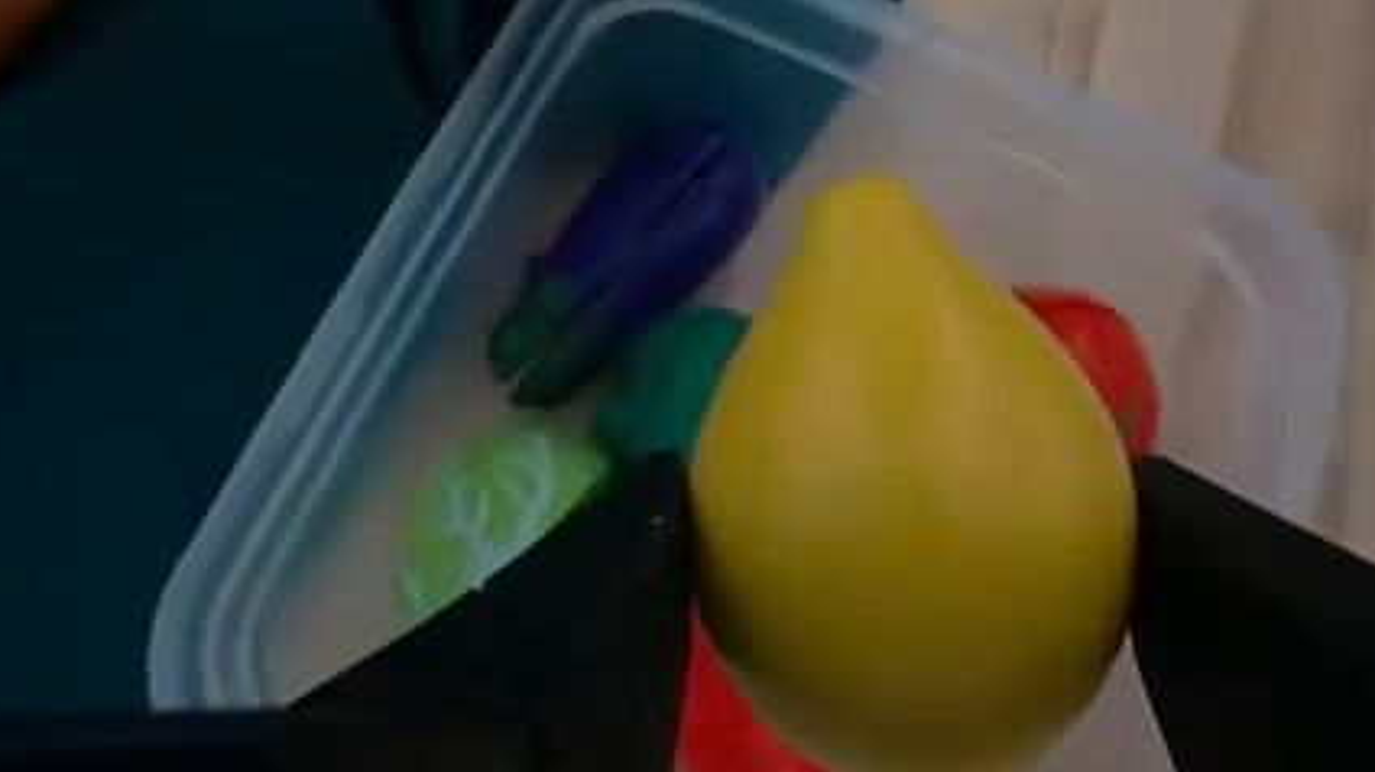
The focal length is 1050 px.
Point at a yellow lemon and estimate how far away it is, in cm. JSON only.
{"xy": [909, 491], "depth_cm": 8.8}
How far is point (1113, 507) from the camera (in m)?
0.09
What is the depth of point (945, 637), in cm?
8.8
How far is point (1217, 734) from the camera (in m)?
0.08
